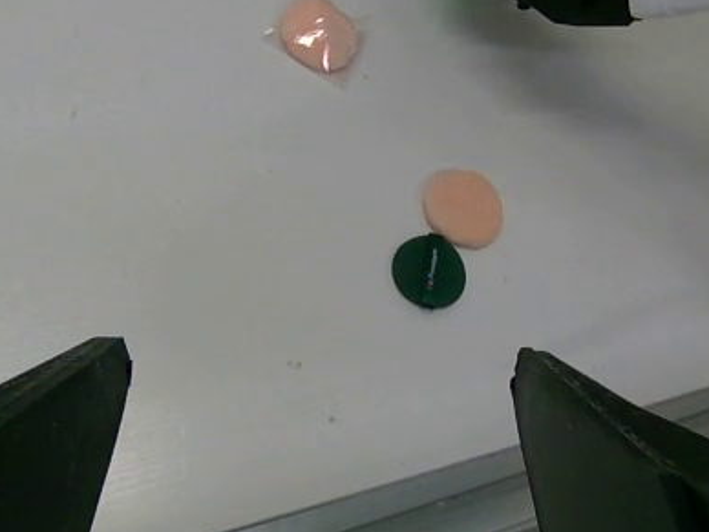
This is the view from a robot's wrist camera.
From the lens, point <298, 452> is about 16.6 inches away.
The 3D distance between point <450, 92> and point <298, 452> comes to 11.4 inches.
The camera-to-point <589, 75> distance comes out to 23.4 inches.
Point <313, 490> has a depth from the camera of 16.4 inches.
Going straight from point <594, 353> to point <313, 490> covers 8.8 inches.
